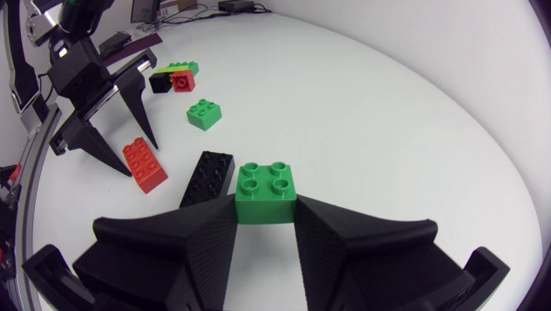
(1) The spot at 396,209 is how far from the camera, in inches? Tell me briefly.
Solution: Maybe 6.6 inches.
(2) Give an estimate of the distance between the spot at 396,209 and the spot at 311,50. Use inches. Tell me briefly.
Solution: Estimated: 15.5 inches.
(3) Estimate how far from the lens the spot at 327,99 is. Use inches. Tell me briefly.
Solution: It's roughly 11.1 inches from the lens.
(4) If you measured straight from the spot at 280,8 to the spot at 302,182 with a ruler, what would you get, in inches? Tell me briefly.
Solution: Roughly 35.1 inches in a straight line.
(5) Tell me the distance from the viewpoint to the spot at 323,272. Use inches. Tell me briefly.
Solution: 2.3 inches or so.
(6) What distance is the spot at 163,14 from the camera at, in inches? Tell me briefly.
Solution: 58.0 inches from the camera.
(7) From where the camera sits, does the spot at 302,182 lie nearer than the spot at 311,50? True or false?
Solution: True
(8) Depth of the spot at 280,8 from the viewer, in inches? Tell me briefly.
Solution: It's 29.0 inches away.
